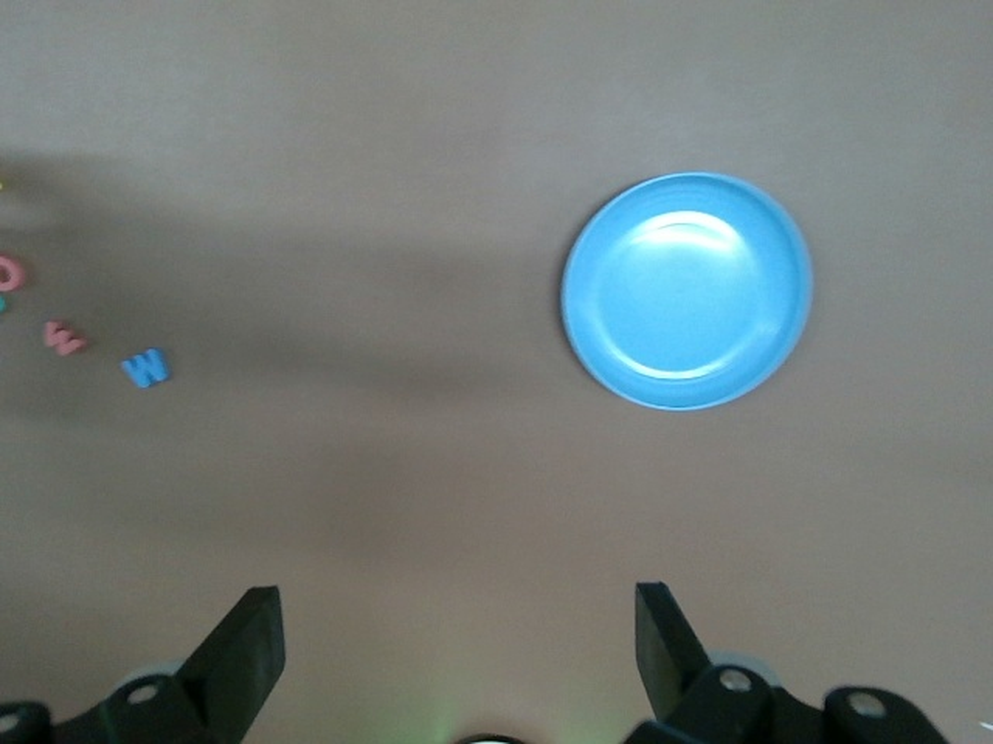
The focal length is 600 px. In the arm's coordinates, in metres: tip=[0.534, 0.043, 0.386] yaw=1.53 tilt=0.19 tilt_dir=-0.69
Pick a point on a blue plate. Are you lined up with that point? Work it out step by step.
Blue plate: at (688, 282)
Going straight down, the gripper lands at: (532, 328)
Gap right in the picture ≈ 0.130 m
Gap up in the picture ≈ 0.042 m
Picture right, in the arm's axes = (cos(yaw), sin(yaw)) = (cos(1.53), sin(1.53)) = (0.041, 0.999)
Picture up, in the arm's axes = (-sin(yaw), cos(yaw)) = (-0.999, 0.041)
Move = gap right * picture right + gap up * picture up = 0.130 * (0.041, 0.999) + 0.042 * (-0.999, 0.041) = (-0.037, 0.132) m
Target = tip + move = (0.534, 0.043) + (-0.037, 0.132) = (0.497, 0.175) m
Distance to move = sqrt((-0.037)^2 + 0.132^2) = 0.137 m
Lined up (within 0.02 m)? 0.137 >= 0.02, so no
